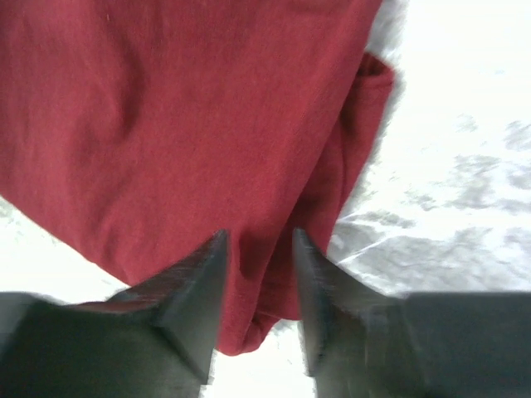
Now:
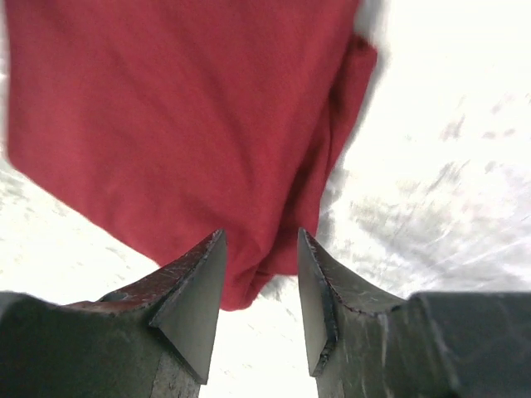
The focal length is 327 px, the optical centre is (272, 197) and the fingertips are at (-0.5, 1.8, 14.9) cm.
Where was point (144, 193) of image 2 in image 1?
[139, 229]
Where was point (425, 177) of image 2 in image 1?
[440, 238]
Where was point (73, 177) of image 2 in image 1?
[67, 214]
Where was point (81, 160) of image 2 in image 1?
[75, 198]
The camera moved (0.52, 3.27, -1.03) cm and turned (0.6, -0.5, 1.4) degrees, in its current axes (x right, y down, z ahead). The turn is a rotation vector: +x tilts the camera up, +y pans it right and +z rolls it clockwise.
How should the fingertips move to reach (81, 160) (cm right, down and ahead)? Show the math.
Same point in image 1: (75, 198)
Lens distortion: small
With the camera's turn undone = (75, 198) rotated by (-0.6, 0.5, -1.4) degrees = (79, 206)
Shift in y = 206 − 160 = 46 px
Pixels from centre = 206 − 197 = 9 px
Depth = (focal length × move down − pixels from centre × move ahead) ÷ shift = (327 × 3.27 − 9 × (-1.03)) ÷ 46 = (1069.29 − (-9.27)) ÷ 46 = 1078.56 ÷ 46 = 23.4 cm
Right of the camera = (x − centre x) × depth ÷ focal length = (81 − 272) × 23.4 ÷ 327 = -13.7 cm
Down from the camera = (y − centre y) × depth ÷ focal length = (160 − 197) × 23.4 ÷ 327 = -2.6 cm
Offset = (right, down, depth) − fingertips = (-13.7, -2.6, 23.4) − (-0.5, 1.8, 14.9) = (-13.2, -4.4, 8.5) cm
Between the fingers? no
